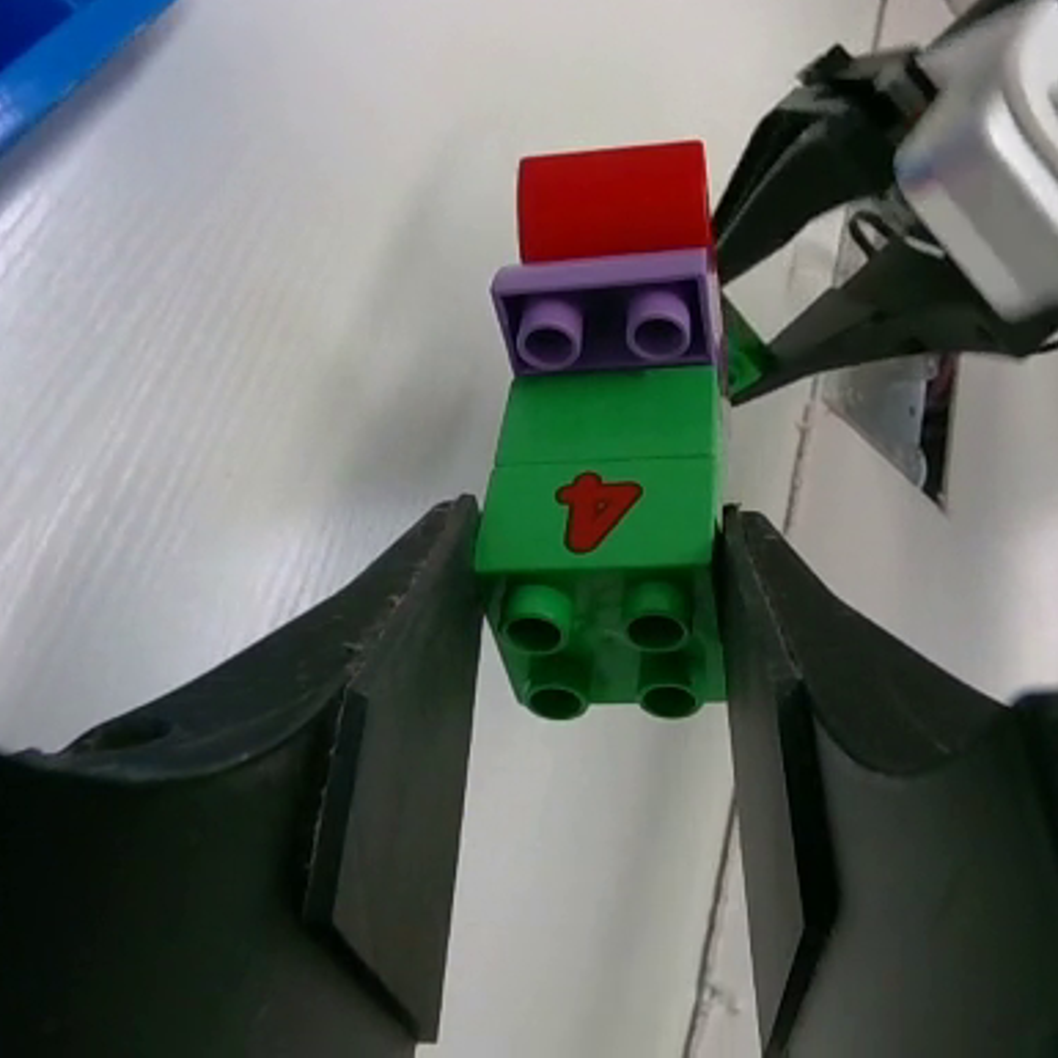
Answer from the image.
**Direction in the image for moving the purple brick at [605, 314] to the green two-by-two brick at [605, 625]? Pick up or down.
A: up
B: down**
B: down

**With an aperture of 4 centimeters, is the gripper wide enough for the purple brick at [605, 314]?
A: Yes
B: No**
A: Yes

